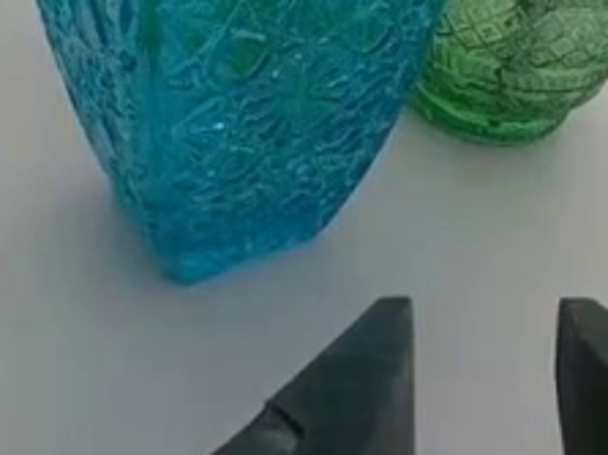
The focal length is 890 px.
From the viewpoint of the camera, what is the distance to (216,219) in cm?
18.5

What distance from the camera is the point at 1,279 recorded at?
0.676 feet

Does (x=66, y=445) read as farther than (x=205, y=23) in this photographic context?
Yes

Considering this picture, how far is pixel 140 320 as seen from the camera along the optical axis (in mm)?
203

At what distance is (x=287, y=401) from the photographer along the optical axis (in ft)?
0.251

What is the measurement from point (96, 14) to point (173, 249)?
58 mm

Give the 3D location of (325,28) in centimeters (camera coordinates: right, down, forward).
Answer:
(0.4, -3.5, 15.3)

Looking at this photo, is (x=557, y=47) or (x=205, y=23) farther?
(x=557, y=47)

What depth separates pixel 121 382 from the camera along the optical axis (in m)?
0.191

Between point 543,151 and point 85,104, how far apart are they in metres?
0.140

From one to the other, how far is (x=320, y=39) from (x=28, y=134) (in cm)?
11.2

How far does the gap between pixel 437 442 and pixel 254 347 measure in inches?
1.79

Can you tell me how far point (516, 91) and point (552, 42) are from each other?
1.9cm

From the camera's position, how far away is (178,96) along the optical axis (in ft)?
0.495

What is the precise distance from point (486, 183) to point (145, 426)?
0.117m

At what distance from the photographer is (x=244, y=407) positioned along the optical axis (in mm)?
191

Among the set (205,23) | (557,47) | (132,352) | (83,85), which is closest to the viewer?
(205,23)

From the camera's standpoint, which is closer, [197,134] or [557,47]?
[197,134]

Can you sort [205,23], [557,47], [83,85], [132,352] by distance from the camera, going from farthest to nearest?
[557,47] > [132,352] > [83,85] > [205,23]

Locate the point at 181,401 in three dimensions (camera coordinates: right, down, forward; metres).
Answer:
(-0.025, 0.036, 0.190)

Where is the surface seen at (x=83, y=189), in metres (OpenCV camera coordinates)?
(-0.054, -0.010, 0.227)

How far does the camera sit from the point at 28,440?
0.181m

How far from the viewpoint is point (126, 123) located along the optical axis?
0.160 meters
